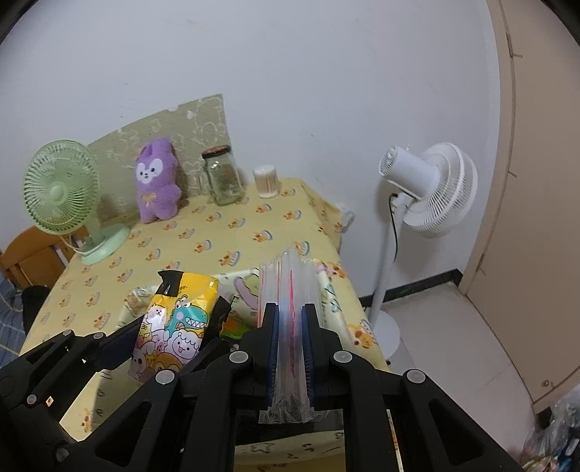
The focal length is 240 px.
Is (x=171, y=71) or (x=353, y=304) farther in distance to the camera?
(x=171, y=71)

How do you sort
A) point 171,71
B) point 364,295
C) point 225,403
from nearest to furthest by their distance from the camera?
point 225,403 → point 171,71 → point 364,295

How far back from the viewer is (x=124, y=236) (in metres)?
0.518

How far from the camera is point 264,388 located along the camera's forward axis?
0.065m

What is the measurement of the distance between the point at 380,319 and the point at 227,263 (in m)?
0.876

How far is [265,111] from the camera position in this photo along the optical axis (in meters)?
0.576

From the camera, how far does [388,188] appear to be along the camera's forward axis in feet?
2.472

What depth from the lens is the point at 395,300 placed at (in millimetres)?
1128

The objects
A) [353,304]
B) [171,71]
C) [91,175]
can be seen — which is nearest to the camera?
[353,304]

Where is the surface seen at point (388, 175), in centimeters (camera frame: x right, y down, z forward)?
(25.1, -15.9, 56.1)

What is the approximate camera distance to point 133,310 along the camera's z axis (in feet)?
0.607

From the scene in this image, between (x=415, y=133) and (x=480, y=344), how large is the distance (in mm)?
1006

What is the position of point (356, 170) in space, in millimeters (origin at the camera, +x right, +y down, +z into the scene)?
(209, -208, 705)

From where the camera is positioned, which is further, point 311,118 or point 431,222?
point 311,118

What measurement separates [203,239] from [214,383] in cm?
42.3

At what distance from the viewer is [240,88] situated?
53.0cm

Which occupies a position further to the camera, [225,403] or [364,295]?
[364,295]

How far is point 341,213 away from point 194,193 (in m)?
0.465

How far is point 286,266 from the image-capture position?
15.3cm

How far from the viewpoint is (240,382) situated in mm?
67

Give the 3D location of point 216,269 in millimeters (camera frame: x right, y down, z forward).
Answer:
(-120, 53, 372)

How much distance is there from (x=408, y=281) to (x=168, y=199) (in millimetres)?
1100

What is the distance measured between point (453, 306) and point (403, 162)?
3.115 ft
